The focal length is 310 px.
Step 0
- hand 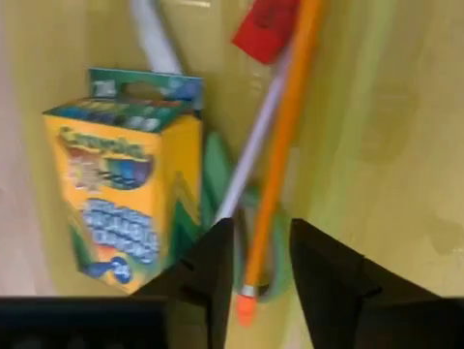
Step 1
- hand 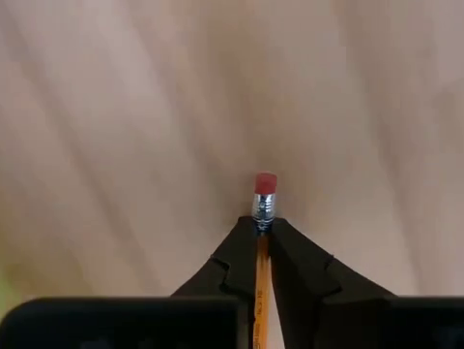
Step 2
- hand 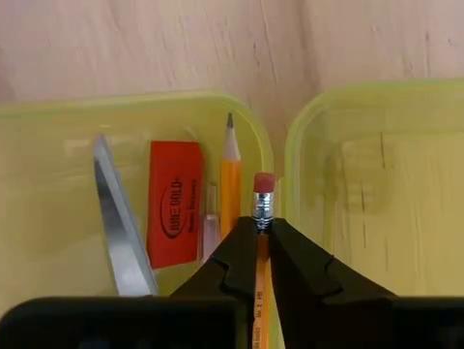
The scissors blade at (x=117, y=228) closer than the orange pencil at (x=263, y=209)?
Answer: Nope
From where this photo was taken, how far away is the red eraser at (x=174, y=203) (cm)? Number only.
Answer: 13.2
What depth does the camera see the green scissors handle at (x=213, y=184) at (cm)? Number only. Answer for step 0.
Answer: 17.9
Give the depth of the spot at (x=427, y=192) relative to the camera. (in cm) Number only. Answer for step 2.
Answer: 15.0
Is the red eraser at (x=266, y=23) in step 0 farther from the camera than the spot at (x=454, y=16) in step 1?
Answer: Yep
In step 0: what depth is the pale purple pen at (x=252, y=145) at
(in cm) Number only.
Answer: 16.9
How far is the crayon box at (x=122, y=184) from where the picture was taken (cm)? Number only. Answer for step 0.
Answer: 16.3
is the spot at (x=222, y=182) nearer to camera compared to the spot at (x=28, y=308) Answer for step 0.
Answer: Nope
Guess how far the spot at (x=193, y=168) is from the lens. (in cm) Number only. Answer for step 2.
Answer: 12.9
